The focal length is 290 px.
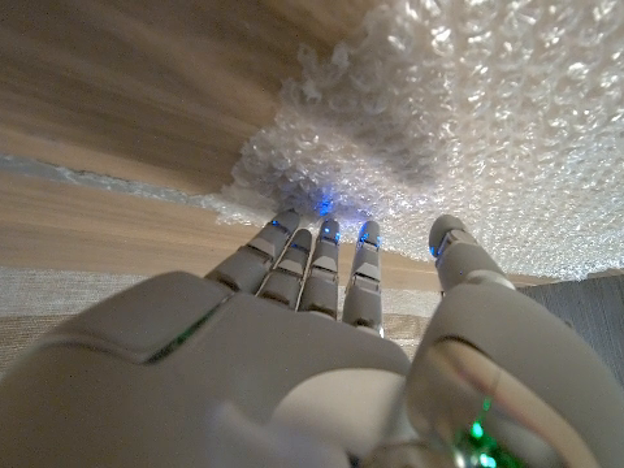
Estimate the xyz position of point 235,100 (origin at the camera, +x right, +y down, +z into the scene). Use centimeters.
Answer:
(-2.5, -4.2, 10.7)

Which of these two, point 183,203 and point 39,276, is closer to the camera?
point 183,203

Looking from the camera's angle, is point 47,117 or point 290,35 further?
point 47,117

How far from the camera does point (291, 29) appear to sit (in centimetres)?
8.1

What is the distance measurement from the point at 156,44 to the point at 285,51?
35 mm

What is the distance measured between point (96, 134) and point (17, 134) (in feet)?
0.094

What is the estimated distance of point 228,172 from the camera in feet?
0.502

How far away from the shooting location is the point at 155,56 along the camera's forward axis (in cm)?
9.3

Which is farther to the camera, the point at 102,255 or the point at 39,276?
the point at 39,276

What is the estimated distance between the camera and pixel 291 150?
0.132 meters

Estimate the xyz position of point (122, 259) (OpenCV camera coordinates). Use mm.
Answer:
(-187, 25, 325)

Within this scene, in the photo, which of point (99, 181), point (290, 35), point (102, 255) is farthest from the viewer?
point (102, 255)

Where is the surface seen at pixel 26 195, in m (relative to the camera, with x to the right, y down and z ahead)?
(-0.154, -0.019, 0.186)

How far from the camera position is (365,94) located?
98mm

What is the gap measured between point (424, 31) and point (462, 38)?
0.037 feet

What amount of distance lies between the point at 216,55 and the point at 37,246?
0.916ft

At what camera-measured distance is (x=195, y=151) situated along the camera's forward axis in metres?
0.138

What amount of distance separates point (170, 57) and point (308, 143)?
0.053 meters

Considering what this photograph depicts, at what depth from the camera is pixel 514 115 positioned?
0.100m

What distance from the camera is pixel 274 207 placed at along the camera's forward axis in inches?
7.25

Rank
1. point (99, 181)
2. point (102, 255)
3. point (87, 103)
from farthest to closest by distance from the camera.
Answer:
point (102, 255)
point (99, 181)
point (87, 103)

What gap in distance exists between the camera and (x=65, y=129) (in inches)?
5.03

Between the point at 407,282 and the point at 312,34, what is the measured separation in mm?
515
